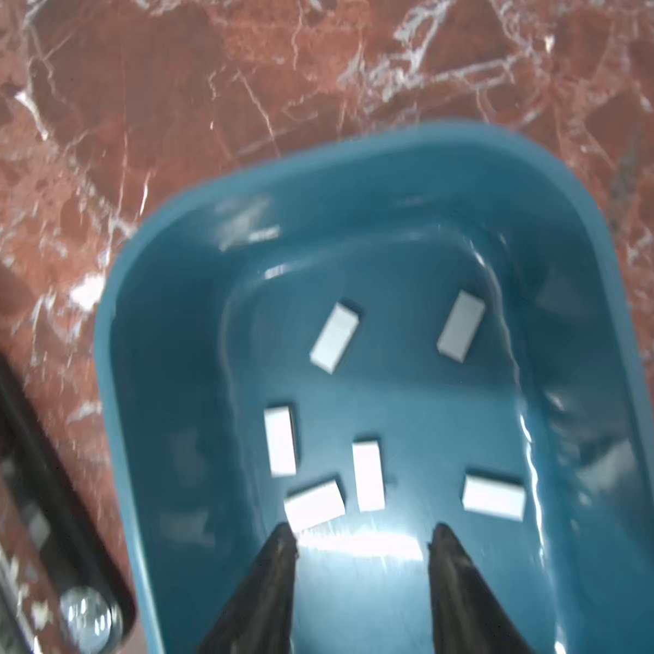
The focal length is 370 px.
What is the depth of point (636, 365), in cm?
10.8
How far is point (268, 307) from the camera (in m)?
0.177
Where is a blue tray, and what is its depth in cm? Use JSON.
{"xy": [387, 221], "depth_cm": 16.1}
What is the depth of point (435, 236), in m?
0.169
